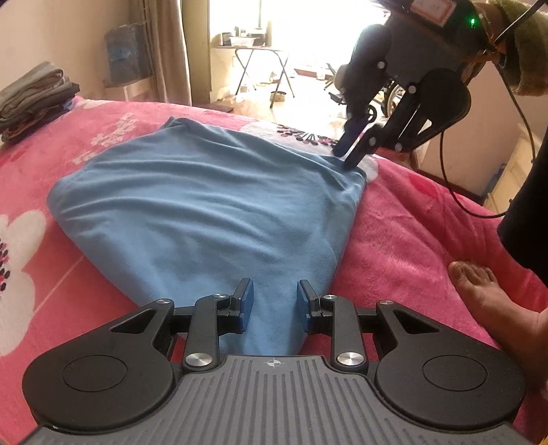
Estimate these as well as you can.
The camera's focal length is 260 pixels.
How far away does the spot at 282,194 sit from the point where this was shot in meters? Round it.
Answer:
It's roughly 0.24 m from the lens.
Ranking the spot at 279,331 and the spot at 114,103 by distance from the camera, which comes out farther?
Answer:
The spot at 114,103 is further.
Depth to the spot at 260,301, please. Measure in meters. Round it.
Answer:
Close to 0.17 m.
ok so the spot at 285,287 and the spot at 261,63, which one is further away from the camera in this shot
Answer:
The spot at 261,63 sits farther back.
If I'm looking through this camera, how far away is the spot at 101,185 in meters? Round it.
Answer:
Depth: 0.22 m.
